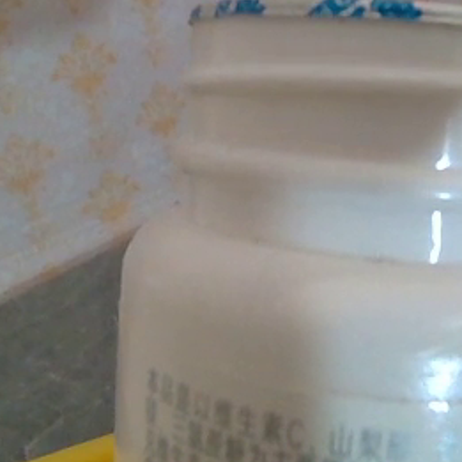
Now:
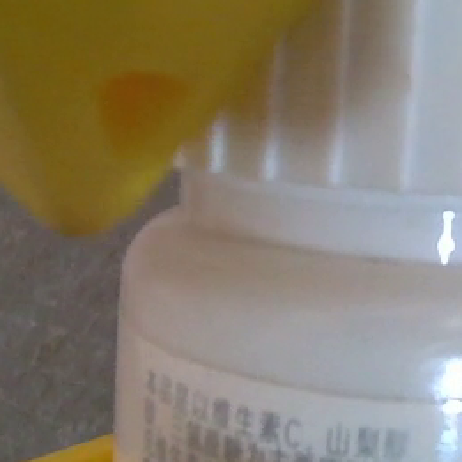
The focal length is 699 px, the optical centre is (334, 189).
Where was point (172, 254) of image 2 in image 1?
moved
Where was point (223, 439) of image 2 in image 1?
moved
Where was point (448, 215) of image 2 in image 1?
moved
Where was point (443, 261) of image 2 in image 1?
moved
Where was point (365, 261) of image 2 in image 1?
moved
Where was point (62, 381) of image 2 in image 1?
out of view
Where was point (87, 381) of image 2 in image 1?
out of view
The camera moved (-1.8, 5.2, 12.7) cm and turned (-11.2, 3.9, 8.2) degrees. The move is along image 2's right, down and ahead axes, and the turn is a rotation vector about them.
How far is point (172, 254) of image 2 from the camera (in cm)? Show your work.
Same point in image 1: it moved, so can't triangulate
Depth: about 5.8 cm
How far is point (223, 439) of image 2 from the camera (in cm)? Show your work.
Same point in image 1: it moved, so can't triangulate
Depth: about 5.2 cm
